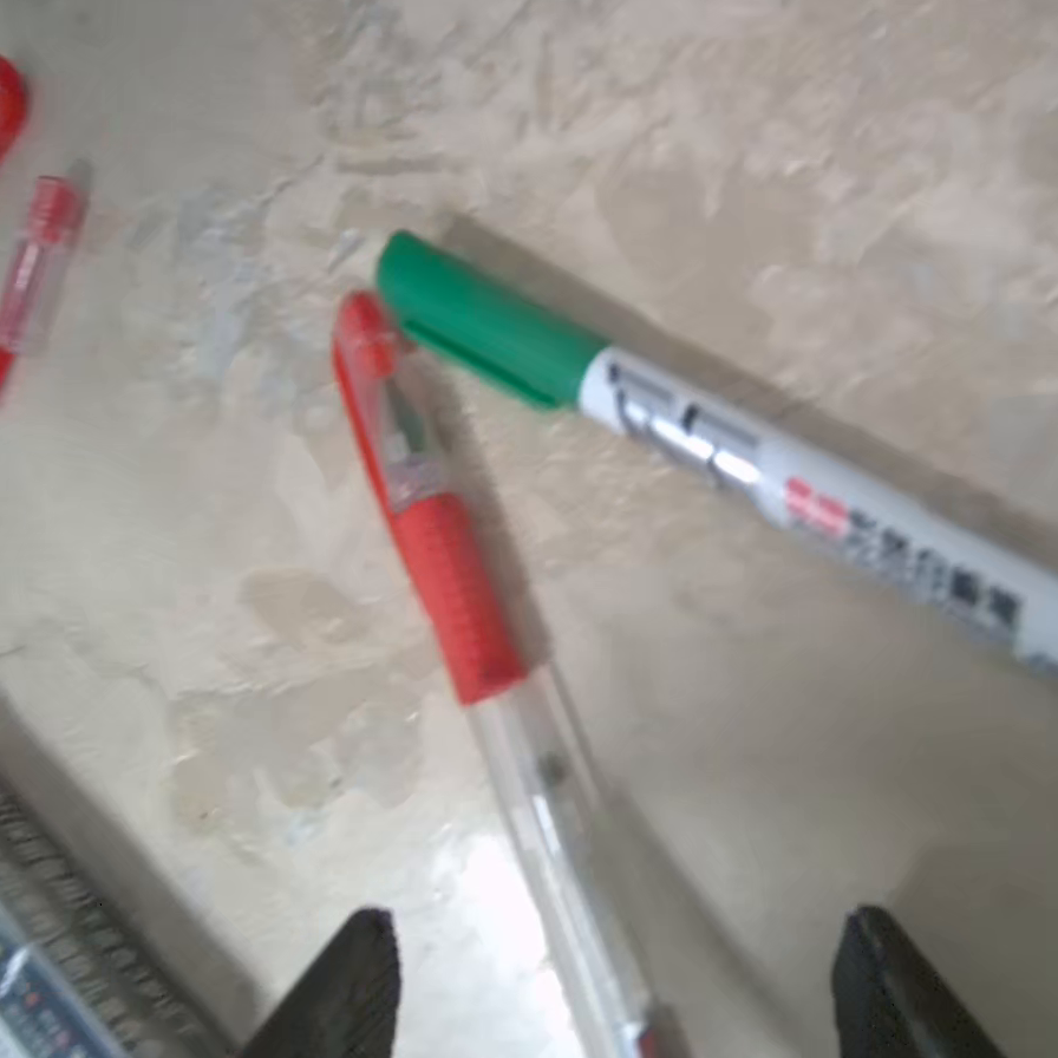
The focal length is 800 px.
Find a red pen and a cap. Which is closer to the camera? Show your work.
Red pen: at (52, 221), depth ≈ 16.9 cm
Cap: at (508, 339), depth ≈ 11.9 cm
Depths: 11.9 < 16.9
Closer: cap
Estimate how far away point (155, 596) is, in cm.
15.5
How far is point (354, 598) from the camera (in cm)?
13.7
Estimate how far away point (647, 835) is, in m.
0.114
